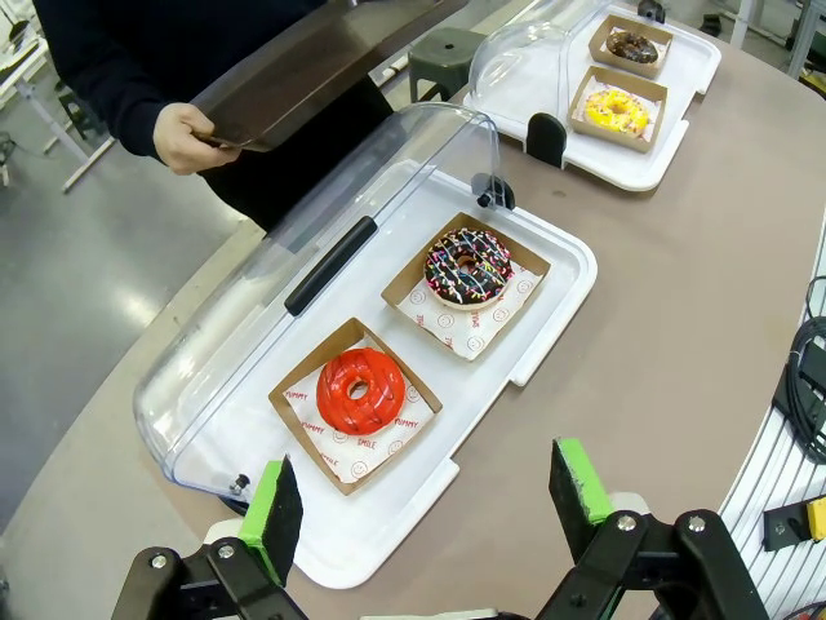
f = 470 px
Operator: Let's figure out how wide the sprinkled chocolate donut located at <469, 270> is.
Robot: 9 centimetres
Operator: How wide is the red-glazed donut located at <356, 368> from the gripper's point of view?
Robot: 9 centimetres
Operator: how far the chocolate sprinkle donut located at <624, 44> from the yellow donut located at <614, 110>
Robot: 18 centimetres
Operator: How far do you reckon the brown paper box located at <354, 330> is from the sprinkled chocolate donut located at <469, 270>?
Robot: 14 centimetres
